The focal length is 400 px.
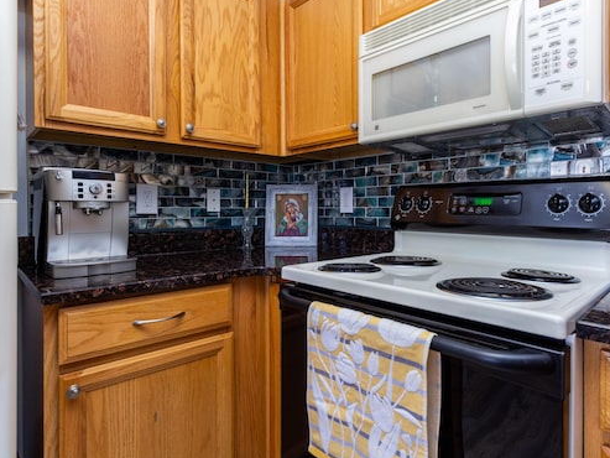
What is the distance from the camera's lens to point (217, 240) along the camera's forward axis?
1968 mm

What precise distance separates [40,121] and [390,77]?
1.15m

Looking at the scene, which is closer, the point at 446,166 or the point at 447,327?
the point at 447,327

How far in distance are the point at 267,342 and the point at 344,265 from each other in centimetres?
43

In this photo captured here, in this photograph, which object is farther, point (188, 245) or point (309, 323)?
point (188, 245)

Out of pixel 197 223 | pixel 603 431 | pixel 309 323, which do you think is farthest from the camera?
pixel 197 223

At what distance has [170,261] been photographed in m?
1.57

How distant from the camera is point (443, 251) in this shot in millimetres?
1466

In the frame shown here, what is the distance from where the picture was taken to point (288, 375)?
4.23 feet

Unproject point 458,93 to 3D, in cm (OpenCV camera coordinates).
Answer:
(47, -42, 119)

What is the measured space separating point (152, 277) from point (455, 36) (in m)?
1.16

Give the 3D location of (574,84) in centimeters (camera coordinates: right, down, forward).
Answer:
(67, -36, 95)

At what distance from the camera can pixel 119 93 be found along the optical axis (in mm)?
1430

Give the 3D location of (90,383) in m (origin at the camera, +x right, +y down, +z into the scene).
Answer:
(-0.56, 0.40, 1.10)

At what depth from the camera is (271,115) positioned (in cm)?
181

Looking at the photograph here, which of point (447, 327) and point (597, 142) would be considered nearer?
point (447, 327)

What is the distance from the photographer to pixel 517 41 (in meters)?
1.04

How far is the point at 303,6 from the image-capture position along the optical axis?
1728 mm

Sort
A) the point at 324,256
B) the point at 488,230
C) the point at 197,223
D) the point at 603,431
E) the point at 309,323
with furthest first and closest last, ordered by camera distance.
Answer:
1. the point at 197,223
2. the point at 324,256
3. the point at 488,230
4. the point at 309,323
5. the point at 603,431

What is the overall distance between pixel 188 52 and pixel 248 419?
4.48 feet

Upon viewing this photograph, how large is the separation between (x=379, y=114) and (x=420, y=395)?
3.16 feet

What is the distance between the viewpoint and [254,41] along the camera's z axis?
1.74 metres

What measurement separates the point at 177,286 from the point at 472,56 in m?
1.11
